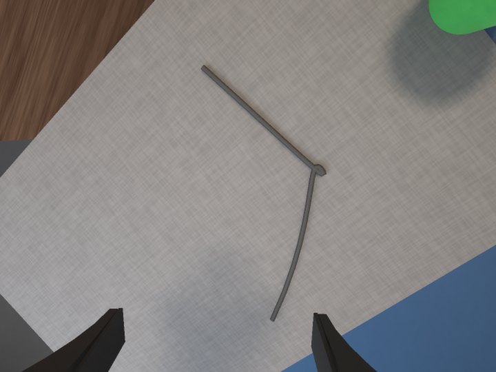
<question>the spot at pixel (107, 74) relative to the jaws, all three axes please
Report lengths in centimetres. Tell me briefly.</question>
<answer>14.4 cm to the left, 11.6 cm up and 25.6 cm forward from the fingertips.</answer>
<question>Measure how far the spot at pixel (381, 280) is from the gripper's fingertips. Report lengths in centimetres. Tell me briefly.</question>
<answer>27.5 cm in a straight line.</answer>
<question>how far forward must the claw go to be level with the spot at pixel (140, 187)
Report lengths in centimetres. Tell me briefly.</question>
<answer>The spot at pixel (140, 187): 25.0 cm.</answer>
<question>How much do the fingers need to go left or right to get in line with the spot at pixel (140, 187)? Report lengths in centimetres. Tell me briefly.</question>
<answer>Should be 11.5 cm to the left.</answer>
